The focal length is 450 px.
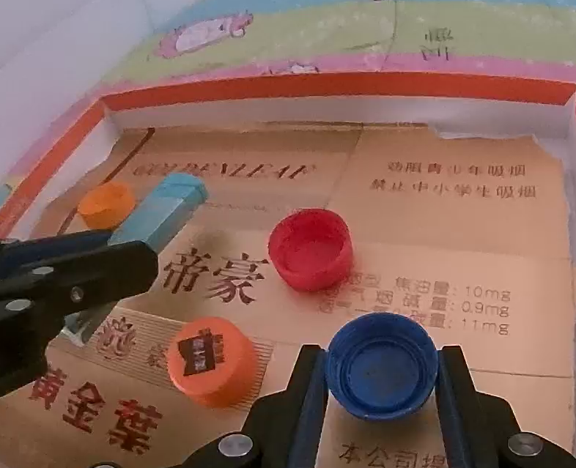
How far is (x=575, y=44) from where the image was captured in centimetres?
26.2

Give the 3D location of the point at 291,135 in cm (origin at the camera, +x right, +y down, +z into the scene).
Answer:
(0.1, -5.3, 24.3)

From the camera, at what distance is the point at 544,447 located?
0.213 feet

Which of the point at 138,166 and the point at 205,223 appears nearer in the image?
the point at 205,223

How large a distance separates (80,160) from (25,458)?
19.2 centimetres

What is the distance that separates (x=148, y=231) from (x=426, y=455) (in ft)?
0.42

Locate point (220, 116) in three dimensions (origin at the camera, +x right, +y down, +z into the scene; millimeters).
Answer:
(-42, -70, 266)

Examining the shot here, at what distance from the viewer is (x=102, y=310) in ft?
0.52

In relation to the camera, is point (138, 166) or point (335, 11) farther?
point (335, 11)

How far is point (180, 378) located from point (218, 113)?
170mm

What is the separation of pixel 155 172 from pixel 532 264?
0.669ft

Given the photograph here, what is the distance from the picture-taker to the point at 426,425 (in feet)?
0.40

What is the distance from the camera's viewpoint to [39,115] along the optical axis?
0.38 meters

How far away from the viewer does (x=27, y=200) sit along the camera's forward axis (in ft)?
0.80

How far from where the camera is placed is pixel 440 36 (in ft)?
0.99

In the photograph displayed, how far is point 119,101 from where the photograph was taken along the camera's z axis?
0.29 meters

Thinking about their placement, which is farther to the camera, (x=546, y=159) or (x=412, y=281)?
(x=546, y=159)

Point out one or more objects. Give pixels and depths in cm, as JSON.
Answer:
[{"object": "blue cap", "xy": [381, 374], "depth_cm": 12.1}, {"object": "orange labelled cap", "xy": [209, 361], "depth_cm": 14.4}]
